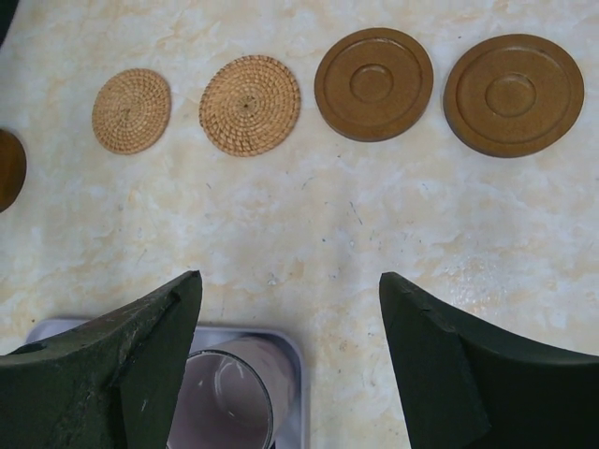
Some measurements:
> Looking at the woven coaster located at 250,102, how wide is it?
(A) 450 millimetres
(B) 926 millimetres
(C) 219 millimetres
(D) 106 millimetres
D
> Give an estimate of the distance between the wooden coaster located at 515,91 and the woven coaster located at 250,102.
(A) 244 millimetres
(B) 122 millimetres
A
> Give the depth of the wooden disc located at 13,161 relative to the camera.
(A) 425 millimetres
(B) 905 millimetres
A
